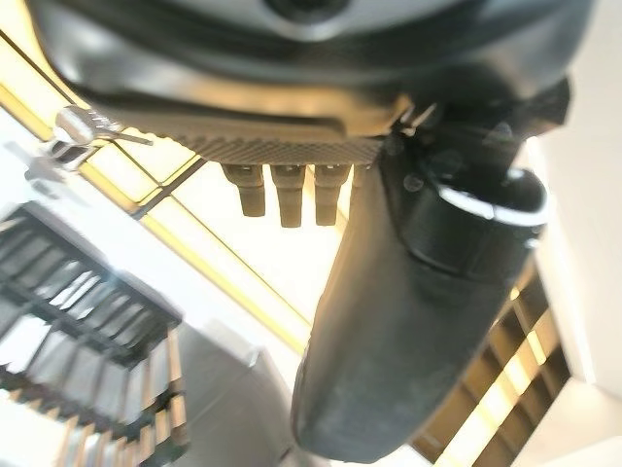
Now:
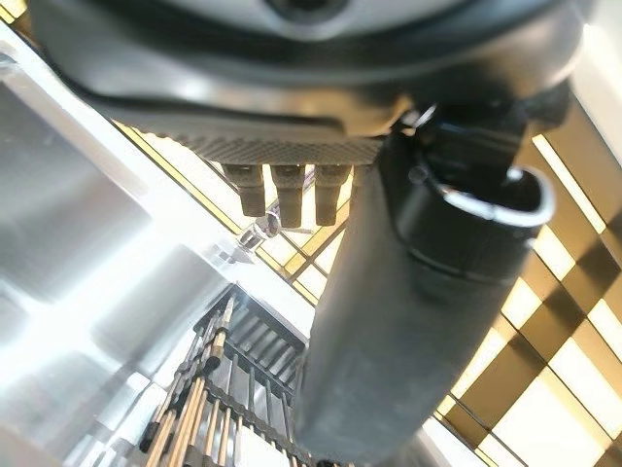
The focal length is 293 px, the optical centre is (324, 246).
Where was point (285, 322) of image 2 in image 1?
[106, 260]
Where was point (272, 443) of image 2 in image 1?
[48, 411]
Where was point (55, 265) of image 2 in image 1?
out of view
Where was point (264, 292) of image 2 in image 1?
[75, 219]
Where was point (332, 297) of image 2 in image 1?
on the gripper
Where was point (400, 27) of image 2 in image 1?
on the gripper
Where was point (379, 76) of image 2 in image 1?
on the gripper
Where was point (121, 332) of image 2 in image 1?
out of view
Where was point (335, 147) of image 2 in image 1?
on the gripper
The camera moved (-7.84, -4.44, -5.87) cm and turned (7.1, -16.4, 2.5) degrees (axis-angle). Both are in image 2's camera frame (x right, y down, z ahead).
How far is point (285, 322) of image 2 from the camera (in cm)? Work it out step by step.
In image 1: (106, 260)
Lens distortion: small
Corrected for the turn = (106, 260) rotated by (-7.1, 16.4, -2.5) degrees = (215, 299)
Shift in x = 215 - 285 = -70 px
Pixels from centre = 215 - 324 = -109 px
Depth = (focal length · move right - pixels from centre · move ahead) / shift = (293 · (-7.84) - (-109) · (-5.87)) / (-70) = (-2297.12 - 639.83) / (-70) = -2936.95 / (-70) = 42.0 cm
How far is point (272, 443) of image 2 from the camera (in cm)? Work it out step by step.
In image 1: (48, 411)
Lens distortion: small
Corrected for the turn = (48, 411) rotated by (-7.1, 16.4, -2.5) degrees = (169, 434)
Shift in x = 169 - 272 = -103 px
Pixels from centre = 169 - 324 = -155 px
Depth = (focal length · move right - pixels from centre · move ahead) / shift = (293 · (-7.84) - (-155) · (-5.87)) / (-103) = (-2297.12 - 909.85) / (-103) = -3206.97 / (-103) = 31.1 cm
